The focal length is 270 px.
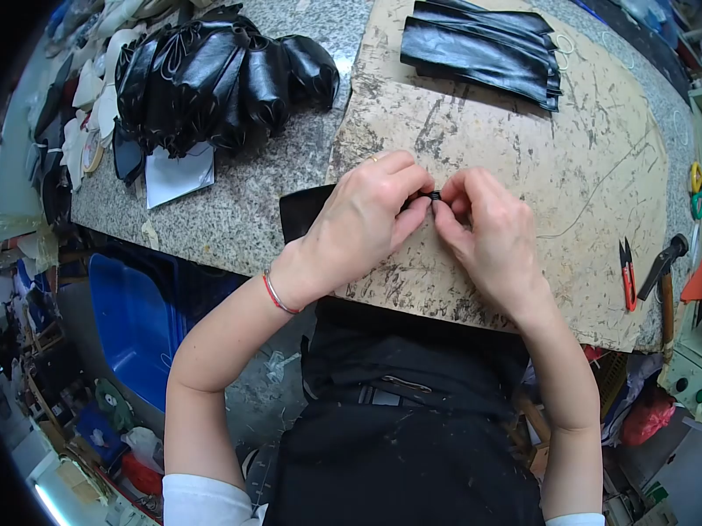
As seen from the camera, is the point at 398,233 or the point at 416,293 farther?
the point at 416,293

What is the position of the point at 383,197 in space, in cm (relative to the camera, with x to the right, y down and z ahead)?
(2.0, -4.2, 16.9)

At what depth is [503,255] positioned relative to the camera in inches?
6.78

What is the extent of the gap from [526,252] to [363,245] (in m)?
0.124

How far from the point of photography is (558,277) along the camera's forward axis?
8.89 inches

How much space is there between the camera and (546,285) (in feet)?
0.599

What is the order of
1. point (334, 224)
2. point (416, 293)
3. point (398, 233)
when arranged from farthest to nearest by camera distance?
point (416, 293), point (398, 233), point (334, 224)

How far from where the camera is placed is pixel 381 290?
0.259 metres

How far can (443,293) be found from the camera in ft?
0.819

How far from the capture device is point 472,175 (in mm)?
183

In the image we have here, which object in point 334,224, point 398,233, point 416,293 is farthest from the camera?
point 416,293

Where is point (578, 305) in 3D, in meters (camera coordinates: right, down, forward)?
(0.260, 0.049, 0.226)

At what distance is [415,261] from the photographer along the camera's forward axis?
248mm

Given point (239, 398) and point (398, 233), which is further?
point (239, 398)

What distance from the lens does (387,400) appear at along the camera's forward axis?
28.6 centimetres

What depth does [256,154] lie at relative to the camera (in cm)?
25.1

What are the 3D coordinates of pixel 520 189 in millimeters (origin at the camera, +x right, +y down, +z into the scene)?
(163, -73, 218)

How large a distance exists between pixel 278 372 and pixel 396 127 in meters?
1.137

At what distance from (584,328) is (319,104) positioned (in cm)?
39.3

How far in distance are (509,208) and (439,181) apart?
0.081 m

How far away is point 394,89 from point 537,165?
0.161 metres

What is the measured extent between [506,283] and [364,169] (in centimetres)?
13.4
